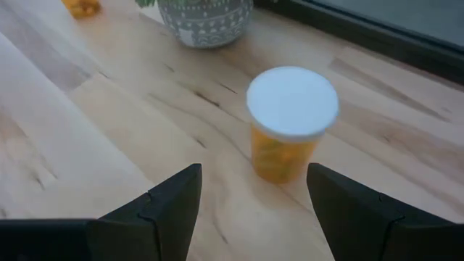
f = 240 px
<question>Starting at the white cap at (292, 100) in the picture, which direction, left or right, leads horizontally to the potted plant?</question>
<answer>left</answer>
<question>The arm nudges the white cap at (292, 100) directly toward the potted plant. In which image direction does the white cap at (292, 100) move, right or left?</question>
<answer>left</answer>
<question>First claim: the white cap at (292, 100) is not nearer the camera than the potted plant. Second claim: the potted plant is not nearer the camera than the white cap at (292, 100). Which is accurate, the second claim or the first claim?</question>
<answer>the second claim</answer>
